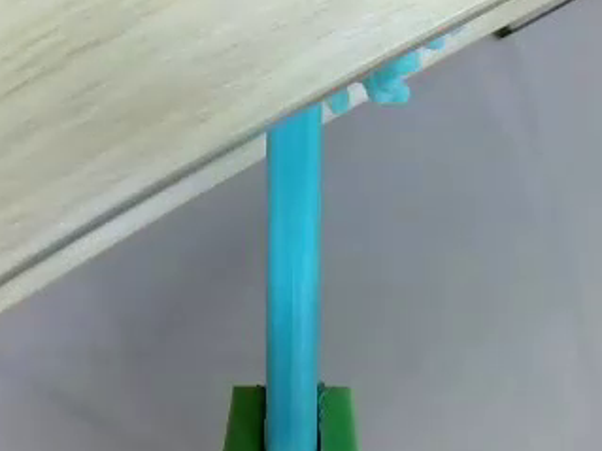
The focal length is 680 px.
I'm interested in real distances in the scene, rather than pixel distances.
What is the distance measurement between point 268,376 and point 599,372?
0.401 meters

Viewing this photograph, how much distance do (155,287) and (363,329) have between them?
5.21 inches

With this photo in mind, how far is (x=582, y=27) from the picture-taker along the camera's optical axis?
431 mm

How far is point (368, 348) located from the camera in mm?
429

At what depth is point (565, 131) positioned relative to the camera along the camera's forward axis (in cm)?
43.3

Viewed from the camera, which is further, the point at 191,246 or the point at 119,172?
the point at 191,246

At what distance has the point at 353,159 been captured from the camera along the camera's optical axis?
422 mm

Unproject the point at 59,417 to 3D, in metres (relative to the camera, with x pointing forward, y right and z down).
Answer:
(0.413, -0.156, 0.125)

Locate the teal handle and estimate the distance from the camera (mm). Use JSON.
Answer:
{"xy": [293, 223], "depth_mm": 119}

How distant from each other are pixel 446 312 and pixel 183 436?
0.187m

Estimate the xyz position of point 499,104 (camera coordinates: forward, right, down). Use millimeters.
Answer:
(428, 129, -78)

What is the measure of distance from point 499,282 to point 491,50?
15.1 cm

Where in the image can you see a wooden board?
[46, 53]

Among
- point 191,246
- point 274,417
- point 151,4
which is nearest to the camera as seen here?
point 151,4

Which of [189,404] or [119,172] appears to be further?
[189,404]

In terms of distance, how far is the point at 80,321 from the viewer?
41.2 cm

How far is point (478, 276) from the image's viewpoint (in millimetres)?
433

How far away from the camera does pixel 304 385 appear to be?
11.8cm

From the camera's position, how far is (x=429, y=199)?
0.427m
